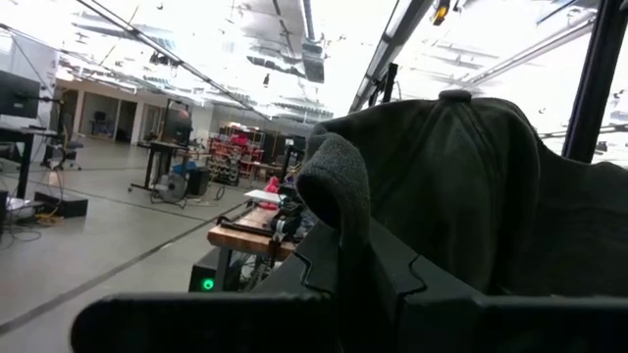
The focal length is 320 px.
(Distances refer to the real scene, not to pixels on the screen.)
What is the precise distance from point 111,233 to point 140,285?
130.8 cm

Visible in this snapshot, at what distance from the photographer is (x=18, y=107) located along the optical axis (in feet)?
11.178

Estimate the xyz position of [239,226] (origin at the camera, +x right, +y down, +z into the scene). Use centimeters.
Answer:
(-43.7, 26.9, 182.4)

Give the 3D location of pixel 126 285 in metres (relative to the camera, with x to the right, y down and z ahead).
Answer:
(-1.585, 0.891, 2.628)

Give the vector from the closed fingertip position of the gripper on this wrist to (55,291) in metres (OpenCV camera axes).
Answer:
(-1.972, 0.829, 2.256)

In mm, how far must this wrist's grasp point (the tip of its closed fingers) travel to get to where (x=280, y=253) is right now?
1609

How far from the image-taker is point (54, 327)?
1.983 m

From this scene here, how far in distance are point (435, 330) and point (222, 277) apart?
1.926 meters

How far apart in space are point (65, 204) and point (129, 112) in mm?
3097

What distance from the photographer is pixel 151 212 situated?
4.662 metres

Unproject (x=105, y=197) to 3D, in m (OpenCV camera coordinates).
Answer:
(-3.273, 0.286, 4.897)

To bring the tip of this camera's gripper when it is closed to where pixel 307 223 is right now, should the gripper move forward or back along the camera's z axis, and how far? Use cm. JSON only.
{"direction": "forward", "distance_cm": 175.5}

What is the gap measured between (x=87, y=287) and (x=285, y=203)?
183.0 centimetres

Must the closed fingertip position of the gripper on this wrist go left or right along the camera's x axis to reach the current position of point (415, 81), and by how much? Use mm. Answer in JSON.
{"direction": "right", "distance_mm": 1587}

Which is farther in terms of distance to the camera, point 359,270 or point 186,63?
point 186,63

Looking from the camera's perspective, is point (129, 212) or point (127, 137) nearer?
point (129, 212)

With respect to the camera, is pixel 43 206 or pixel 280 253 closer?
pixel 280 253

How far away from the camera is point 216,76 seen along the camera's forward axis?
19.677 feet

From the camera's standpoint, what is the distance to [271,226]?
1878mm

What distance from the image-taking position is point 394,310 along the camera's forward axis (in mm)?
63

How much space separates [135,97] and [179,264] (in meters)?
4.562

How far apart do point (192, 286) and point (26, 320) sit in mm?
1051

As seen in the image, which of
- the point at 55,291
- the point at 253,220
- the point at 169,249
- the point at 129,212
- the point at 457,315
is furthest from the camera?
the point at 129,212

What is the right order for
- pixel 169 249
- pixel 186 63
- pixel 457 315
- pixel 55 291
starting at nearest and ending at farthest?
pixel 457 315 < pixel 55 291 < pixel 169 249 < pixel 186 63

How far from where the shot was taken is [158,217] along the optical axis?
451.9 cm

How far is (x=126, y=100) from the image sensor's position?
6309 millimetres

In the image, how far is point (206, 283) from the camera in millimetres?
2044
